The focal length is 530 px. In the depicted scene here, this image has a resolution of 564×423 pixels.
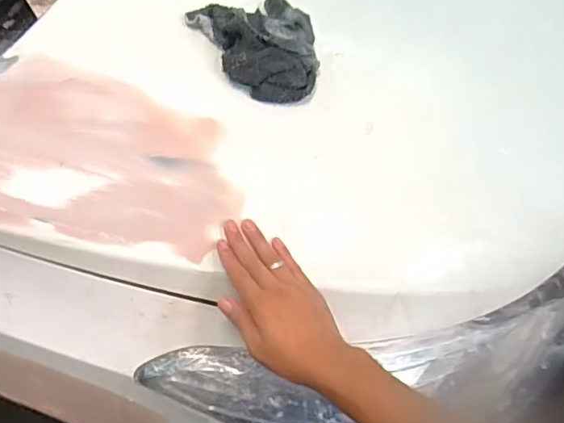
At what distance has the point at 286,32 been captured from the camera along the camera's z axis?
612 mm

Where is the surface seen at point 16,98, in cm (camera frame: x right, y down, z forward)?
(-30.1, -12.8, 56.8)

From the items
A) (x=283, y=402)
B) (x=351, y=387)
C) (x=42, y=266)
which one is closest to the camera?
(x=351, y=387)

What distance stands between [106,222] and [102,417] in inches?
11.31

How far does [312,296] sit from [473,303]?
23.4cm

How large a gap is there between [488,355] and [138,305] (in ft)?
1.407

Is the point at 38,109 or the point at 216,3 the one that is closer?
the point at 38,109

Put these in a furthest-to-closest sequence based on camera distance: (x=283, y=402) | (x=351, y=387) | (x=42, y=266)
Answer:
(x=283, y=402), (x=42, y=266), (x=351, y=387)

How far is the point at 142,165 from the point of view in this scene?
582 mm

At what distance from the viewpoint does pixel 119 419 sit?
682mm

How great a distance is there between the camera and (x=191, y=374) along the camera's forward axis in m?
0.610

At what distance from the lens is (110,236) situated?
56.3cm

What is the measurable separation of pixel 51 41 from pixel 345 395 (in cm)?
51.1

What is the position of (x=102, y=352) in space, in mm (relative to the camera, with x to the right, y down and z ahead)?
(-207, 162, 592)

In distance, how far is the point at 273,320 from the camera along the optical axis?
1.682 feet

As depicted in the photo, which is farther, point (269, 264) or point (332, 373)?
point (269, 264)

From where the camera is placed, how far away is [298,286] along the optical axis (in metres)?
0.556

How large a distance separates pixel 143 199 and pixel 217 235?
0.091 metres

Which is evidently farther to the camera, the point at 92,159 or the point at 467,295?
the point at 467,295

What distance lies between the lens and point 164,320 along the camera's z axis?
0.594 meters

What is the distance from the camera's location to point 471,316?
0.680 meters

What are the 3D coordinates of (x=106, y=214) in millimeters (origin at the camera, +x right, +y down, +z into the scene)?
(-194, 3, 564)

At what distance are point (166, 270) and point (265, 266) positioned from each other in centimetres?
11.0
